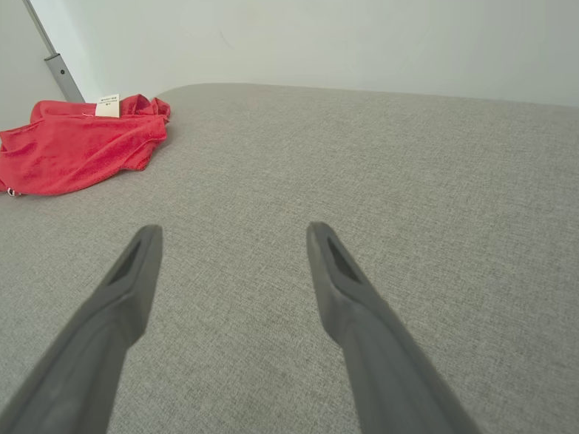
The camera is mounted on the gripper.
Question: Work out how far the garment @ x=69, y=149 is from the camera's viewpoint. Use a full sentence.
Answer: Along the camera's viewing axis, the garment @ x=69, y=149 is 35.7 cm out.

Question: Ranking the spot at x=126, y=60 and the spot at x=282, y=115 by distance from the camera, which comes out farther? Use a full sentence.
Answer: Comparing how far the spot at x=126, y=60 and the spot at x=282, y=115 are from the camera, the farther is the spot at x=126, y=60.

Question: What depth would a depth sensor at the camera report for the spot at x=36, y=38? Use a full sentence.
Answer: The z-distance from the camera to the spot at x=36, y=38 is 84.4 cm.

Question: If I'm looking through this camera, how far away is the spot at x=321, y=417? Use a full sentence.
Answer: By my estimate, the spot at x=321, y=417 is 15.1 cm from the camera.

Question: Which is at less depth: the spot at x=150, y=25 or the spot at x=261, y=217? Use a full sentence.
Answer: Of the spot at x=261, y=217 and the spot at x=150, y=25, the one nearer the lens is the spot at x=261, y=217.

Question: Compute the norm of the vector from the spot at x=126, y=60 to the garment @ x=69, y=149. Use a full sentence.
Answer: The direct distance between the spot at x=126, y=60 and the garment @ x=69, y=149 works out to 61.6 cm.

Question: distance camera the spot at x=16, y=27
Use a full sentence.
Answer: The photo places the spot at x=16, y=27 at a depth of 80.1 cm.

